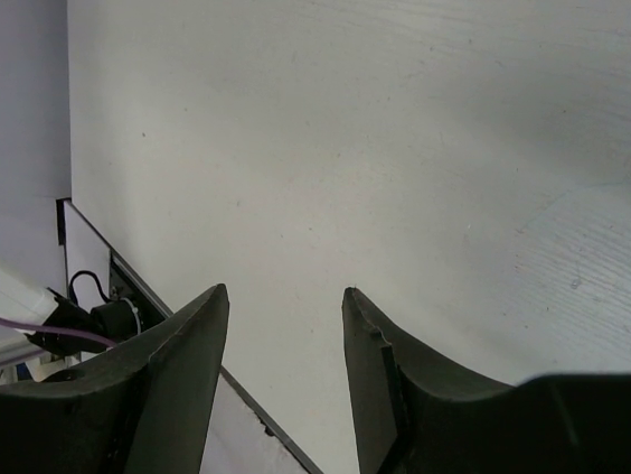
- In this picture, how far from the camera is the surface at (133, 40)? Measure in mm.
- 523 millimeters
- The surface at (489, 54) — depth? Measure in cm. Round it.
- 25 centimeters
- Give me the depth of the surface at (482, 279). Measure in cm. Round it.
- 28 centimeters
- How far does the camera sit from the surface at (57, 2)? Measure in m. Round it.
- 0.66 meters
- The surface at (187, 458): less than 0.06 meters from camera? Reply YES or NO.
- NO
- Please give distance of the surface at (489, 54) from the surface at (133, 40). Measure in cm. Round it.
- 44 centimeters
